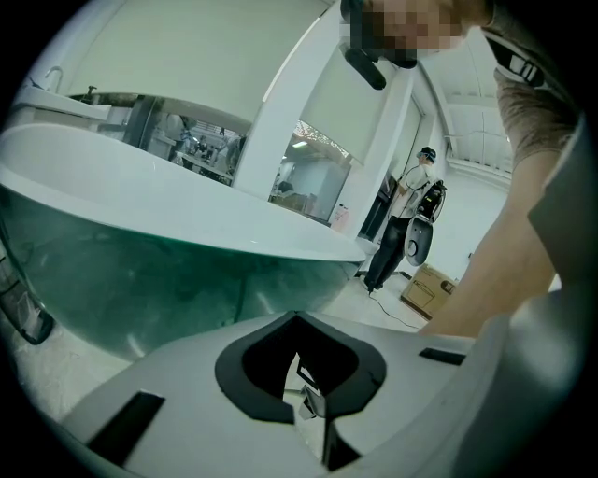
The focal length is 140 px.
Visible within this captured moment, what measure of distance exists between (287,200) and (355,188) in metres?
0.645

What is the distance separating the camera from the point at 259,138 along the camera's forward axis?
0.630 m

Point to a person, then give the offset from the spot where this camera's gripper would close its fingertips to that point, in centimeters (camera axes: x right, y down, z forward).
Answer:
(392, 236), offset (90.3, -9.0, 113.2)

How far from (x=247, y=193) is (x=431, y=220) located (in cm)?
151.9

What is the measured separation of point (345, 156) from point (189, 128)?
139.8 centimetres

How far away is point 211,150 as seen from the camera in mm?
895

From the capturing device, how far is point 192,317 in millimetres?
160

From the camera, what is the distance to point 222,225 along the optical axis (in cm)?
65.4

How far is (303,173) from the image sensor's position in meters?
1.199

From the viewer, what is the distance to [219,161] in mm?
962

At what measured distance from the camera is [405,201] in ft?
3.727

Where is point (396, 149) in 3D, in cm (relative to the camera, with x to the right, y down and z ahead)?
(114.4, -107.7, 131.1)

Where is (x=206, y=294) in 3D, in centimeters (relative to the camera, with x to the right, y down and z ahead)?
(-11.7, 6.8, 15.3)

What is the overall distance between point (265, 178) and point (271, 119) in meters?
0.327

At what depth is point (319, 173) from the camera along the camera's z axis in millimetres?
1265

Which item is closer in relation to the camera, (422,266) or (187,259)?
(187,259)

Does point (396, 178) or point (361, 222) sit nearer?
point (361, 222)

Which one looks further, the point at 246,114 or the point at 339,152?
the point at 339,152
